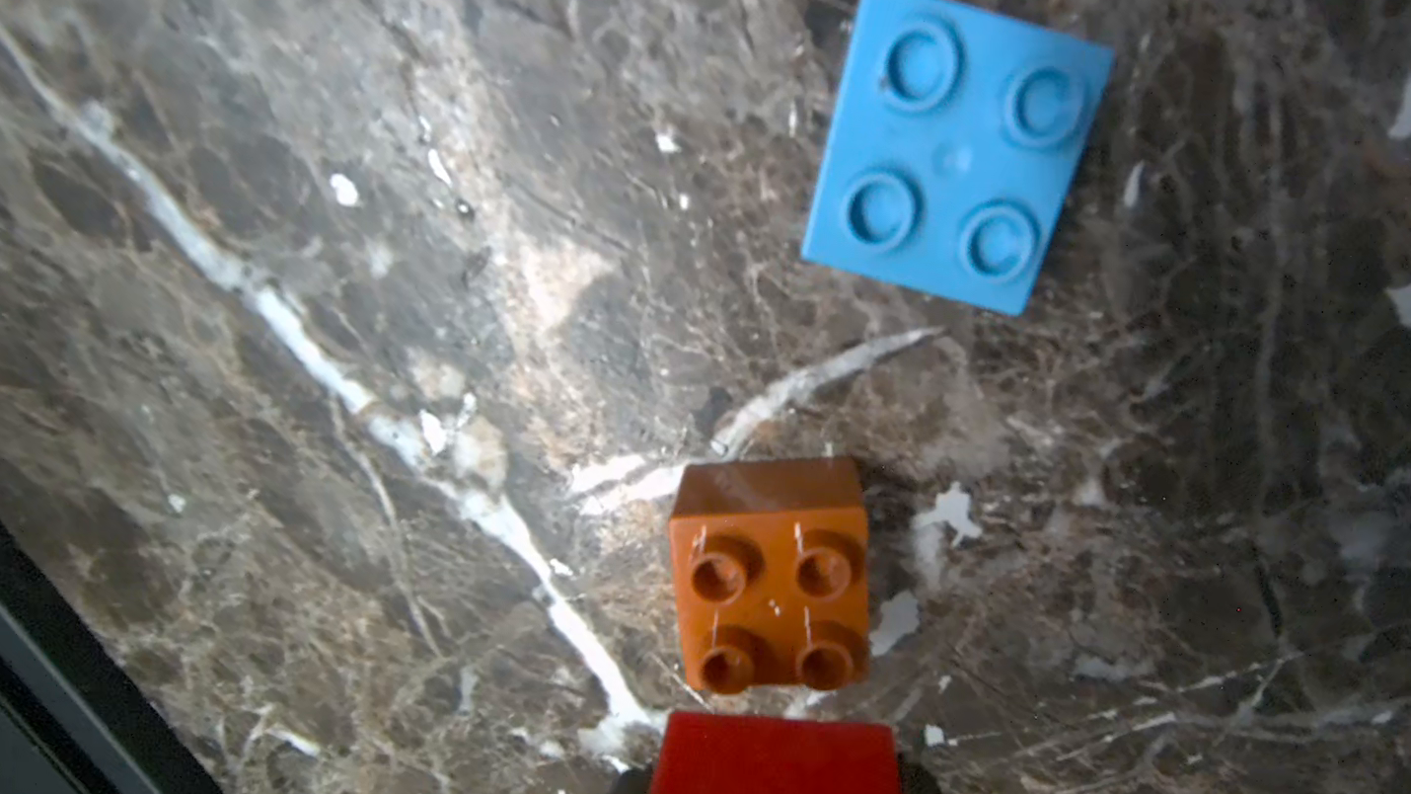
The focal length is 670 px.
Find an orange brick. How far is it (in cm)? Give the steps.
Location: (773, 518)
Endpoints: (673, 579), (866, 572)
Apparent size = sqrt((866 - 673)**2 + (579 - 572)**2) = 193 px
Actual size ~ 3.1 cm
Depth = focal length * actual size / apparent size = 670 * 3.1 / 193 = 10.8 cm
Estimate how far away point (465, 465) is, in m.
0.124
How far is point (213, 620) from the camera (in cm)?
13.8
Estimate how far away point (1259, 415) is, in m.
0.116
